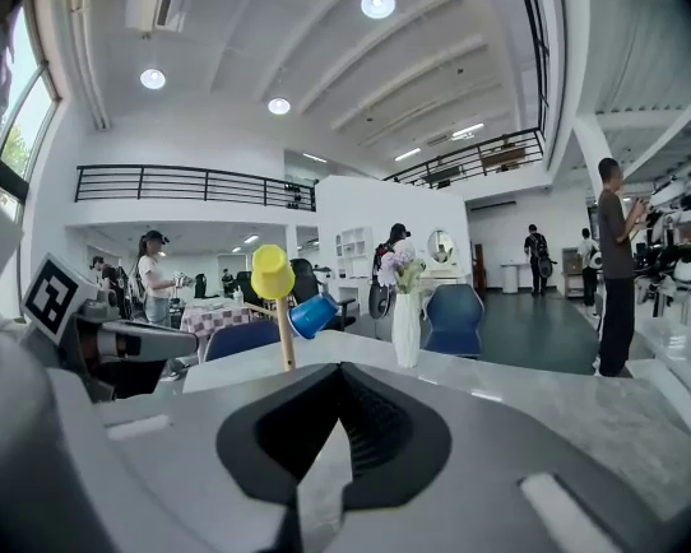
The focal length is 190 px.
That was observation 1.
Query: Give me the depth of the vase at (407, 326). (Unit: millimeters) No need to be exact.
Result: 497 mm
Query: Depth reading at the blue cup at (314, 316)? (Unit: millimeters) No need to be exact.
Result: 338 mm
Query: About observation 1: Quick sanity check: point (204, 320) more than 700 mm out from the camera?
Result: yes
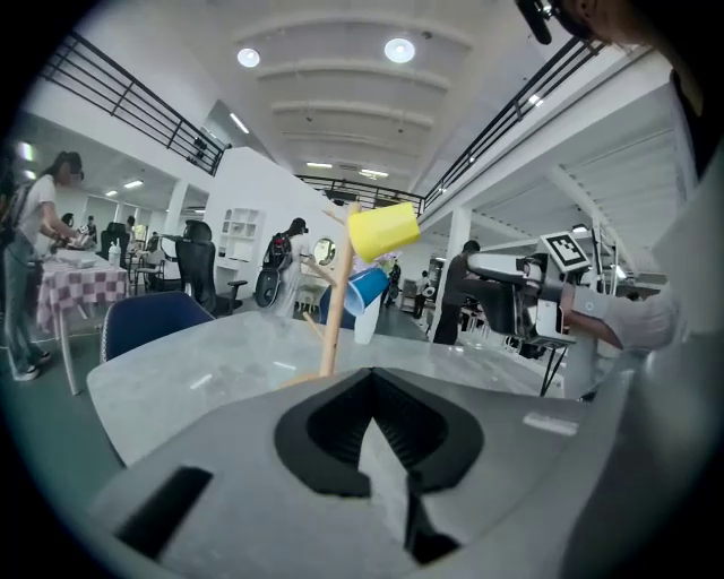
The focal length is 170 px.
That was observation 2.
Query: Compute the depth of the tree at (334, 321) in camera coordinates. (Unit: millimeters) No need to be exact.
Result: 250 mm
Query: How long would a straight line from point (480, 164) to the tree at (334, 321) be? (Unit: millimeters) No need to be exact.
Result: 2785 mm
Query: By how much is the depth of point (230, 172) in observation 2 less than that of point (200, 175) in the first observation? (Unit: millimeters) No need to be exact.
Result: 505 mm
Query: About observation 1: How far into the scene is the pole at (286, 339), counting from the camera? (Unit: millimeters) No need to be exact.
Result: 351 mm
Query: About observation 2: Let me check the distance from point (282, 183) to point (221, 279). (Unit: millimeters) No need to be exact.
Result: 2469 mm
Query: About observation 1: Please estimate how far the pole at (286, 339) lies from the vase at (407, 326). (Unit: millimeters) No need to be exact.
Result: 314 mm
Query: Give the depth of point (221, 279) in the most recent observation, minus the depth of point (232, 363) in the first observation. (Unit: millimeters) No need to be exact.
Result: 2371 mm
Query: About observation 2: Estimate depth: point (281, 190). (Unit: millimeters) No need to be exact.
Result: 3252 mm
